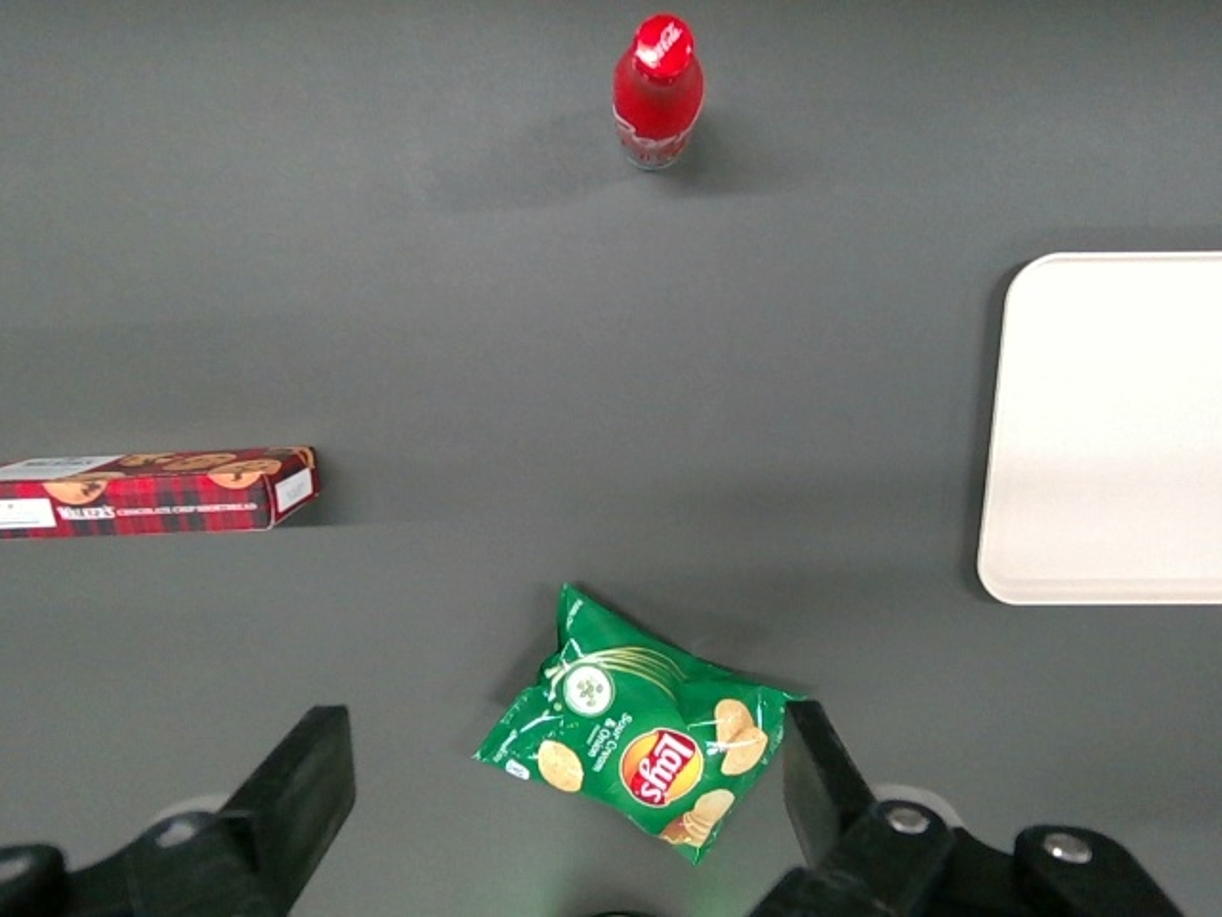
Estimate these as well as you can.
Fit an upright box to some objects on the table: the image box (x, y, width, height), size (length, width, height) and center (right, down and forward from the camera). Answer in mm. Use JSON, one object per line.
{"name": "red bottle", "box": [613, 13, 92, 157], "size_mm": [47, 43, 183], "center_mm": [23, -192, 422]}

